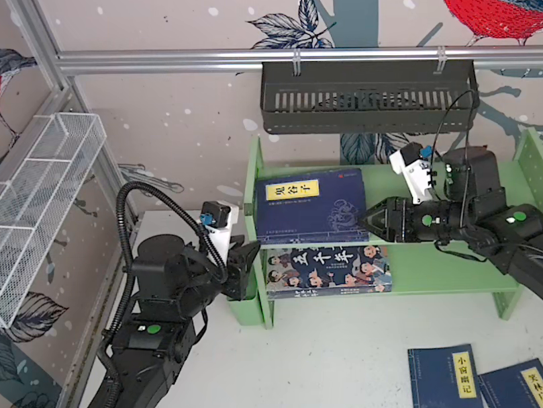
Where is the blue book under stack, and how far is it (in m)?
(448, 398), 0.912 m
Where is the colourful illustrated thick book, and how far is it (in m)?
(352, 269), 0.927 m
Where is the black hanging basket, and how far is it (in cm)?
(297, 97), 95.0 cm
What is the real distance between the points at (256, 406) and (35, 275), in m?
0.43
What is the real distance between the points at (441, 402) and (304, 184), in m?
0.47
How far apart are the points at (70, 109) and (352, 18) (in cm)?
59.1
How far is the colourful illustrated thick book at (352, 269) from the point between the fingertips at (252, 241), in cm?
22.0
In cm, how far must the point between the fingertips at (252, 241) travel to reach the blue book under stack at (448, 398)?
46.7
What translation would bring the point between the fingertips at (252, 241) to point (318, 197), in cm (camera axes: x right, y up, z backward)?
10.7, 7.7, -3.8
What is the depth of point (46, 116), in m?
0.90
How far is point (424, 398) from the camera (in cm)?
88.9
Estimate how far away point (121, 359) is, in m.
0.55
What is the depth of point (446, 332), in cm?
99.7
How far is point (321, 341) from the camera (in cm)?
98.5
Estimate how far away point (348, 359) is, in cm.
96.4
